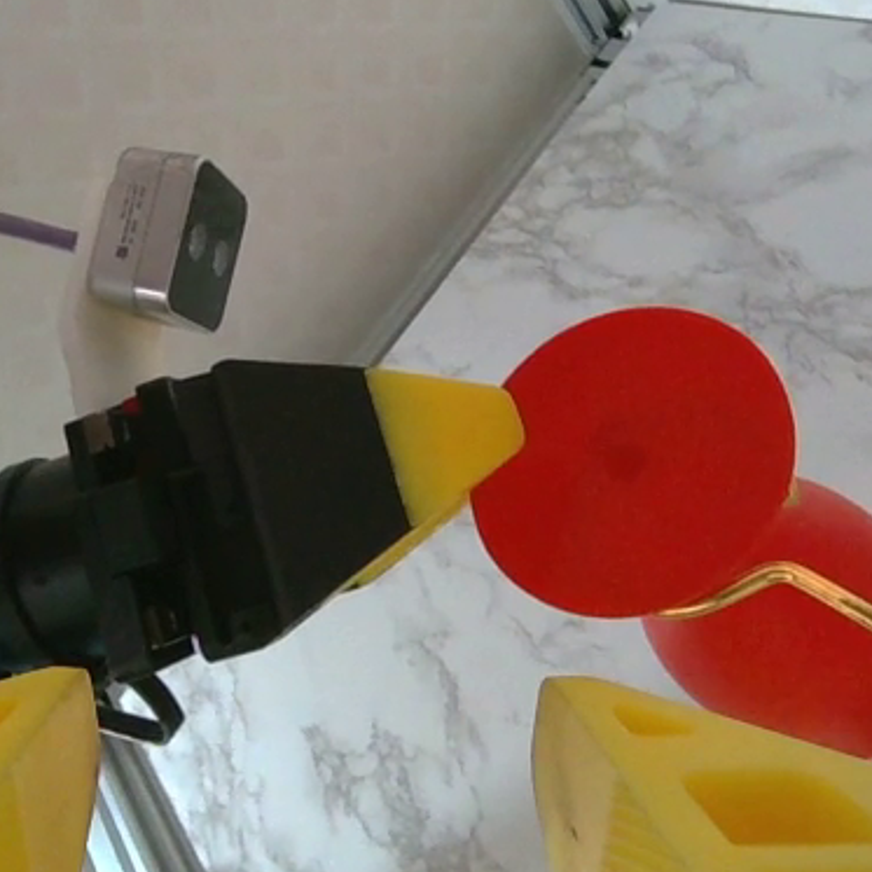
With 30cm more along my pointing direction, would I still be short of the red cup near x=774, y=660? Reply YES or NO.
NO
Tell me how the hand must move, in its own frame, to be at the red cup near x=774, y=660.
right: 12.8cm / down: 11.0cm / forward: 12.9cm
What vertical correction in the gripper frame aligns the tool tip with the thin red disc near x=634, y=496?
down: 4.1cm
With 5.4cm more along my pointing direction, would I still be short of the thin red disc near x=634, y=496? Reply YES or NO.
YES
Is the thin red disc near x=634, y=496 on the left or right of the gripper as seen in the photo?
right
